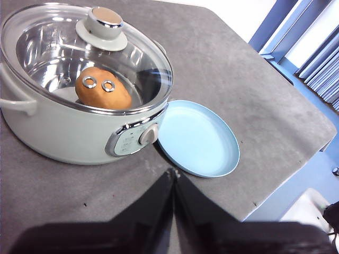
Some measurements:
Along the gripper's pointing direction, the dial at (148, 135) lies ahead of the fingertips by 21.7 cm.
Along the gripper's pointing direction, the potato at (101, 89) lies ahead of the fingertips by 23.8 cm.
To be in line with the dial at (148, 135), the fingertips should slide 3.6 cm to the left.
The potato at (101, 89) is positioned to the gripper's left.
